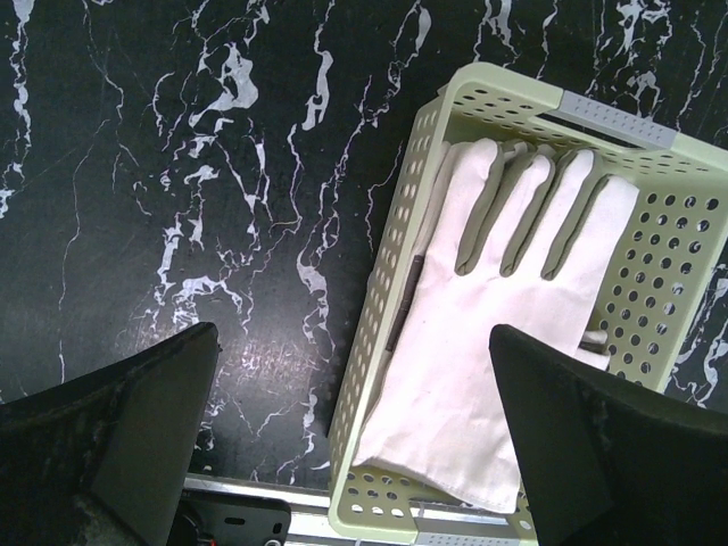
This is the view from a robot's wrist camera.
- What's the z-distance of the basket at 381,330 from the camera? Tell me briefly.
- The camera is 25.5 cm from the basket at 381,330.
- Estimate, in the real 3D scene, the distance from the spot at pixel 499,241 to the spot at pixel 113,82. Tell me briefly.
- Around 26.8 cm.
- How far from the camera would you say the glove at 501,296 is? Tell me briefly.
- It's about 31.6 cm away.
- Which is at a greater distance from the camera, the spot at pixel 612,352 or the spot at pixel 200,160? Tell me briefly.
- That's the spot at pixel 612,352.
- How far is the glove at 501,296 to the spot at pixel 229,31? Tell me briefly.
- 25.3 cm or so.
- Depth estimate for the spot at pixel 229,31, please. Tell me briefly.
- Somewhere near 28.1 cm.
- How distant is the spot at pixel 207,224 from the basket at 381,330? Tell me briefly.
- It's about 14.3 cm.
